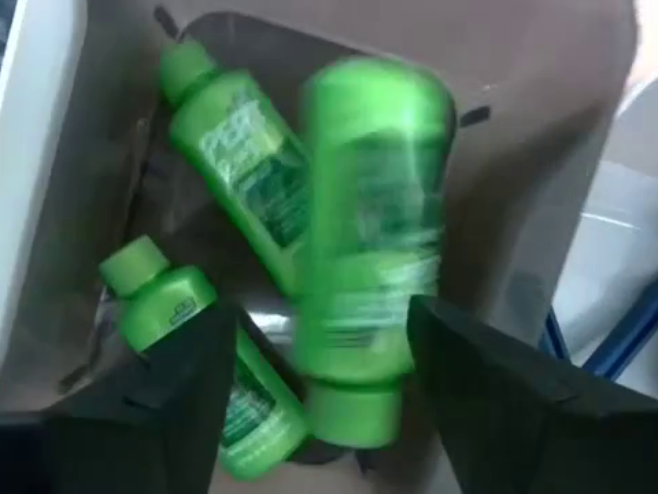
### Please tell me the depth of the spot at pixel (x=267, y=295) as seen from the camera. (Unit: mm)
192 mm.

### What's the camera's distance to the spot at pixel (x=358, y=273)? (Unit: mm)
124 mm.

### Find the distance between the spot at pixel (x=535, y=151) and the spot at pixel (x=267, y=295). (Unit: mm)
114 mm.

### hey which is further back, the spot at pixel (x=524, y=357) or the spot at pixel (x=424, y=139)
The spot at pixel (x=424, y=139).

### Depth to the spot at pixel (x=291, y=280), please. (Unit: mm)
156 mm.

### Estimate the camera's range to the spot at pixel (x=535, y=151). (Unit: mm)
138 mm.

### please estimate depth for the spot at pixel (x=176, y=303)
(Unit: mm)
162 mm.

